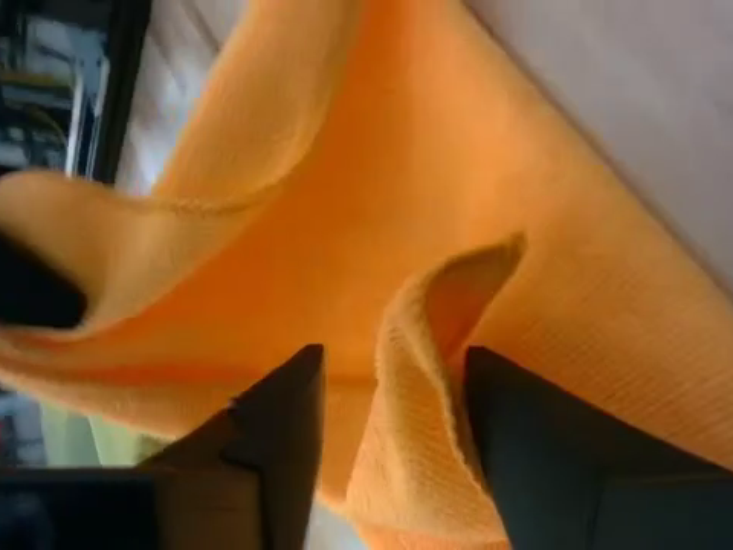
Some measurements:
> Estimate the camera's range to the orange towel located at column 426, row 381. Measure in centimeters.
The distance between the lens and the orange towel located at column 426, row 381 is 10.6 cm.
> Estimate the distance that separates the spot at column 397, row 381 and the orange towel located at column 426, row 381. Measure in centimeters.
Measured in 3D, the distance from the spot at column 397, row 381 to the orange towel located at column 426, row 381 is 0.6 cm.
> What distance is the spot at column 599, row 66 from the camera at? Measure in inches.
In camera coordinates, the spot at column 599, row 66 has a depth of 5.0 in.
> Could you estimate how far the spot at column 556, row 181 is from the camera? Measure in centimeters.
Seen from the camera, the spot at column 556, row 181 lies at a depth of 13.0 cm.
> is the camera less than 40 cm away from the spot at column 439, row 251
Yes
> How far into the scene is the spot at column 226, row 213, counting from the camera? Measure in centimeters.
Relative to the camera, the spot at column 226, row 213 sits at a depth of 14.9 cm.
